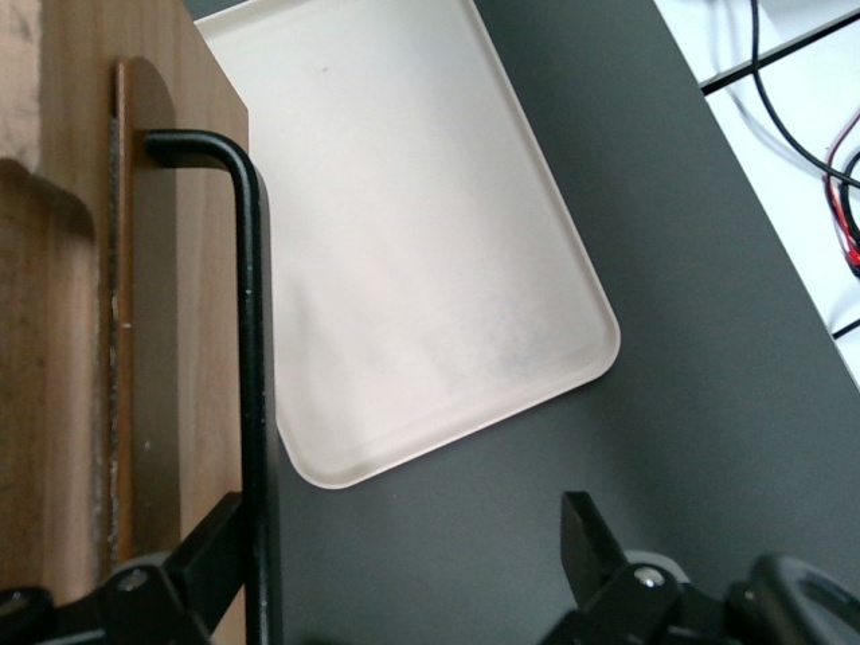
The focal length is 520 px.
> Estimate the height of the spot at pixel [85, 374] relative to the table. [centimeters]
27.5 cm
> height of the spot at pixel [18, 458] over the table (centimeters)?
28.3 cm
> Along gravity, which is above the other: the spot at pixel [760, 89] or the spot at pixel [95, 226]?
the spot at pixel [95, 226]
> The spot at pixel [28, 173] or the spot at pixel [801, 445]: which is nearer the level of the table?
the spot at pixel [801, 445]
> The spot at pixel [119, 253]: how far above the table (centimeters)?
27.4 cm
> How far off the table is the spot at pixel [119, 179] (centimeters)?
27.3 cm
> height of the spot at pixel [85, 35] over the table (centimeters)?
28.3 cm
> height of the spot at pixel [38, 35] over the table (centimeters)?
29.9 cm
